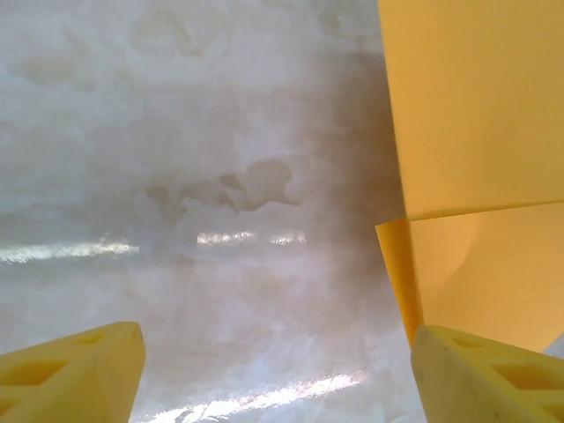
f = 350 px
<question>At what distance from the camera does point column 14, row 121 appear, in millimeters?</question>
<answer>It's roughly 153 millimeters from the lens.</answer>
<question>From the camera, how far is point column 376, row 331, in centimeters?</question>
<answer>Maybe 20.2 centimeters.</answer>
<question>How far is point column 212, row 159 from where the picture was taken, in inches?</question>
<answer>I'd say 7.0 inches.</answer>
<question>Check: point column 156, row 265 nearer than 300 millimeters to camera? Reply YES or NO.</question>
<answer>YES</answer>
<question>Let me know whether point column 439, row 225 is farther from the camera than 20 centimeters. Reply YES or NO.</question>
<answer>NO</answer>
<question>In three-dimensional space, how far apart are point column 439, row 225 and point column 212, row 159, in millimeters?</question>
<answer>111 millimeters or so.</answer>
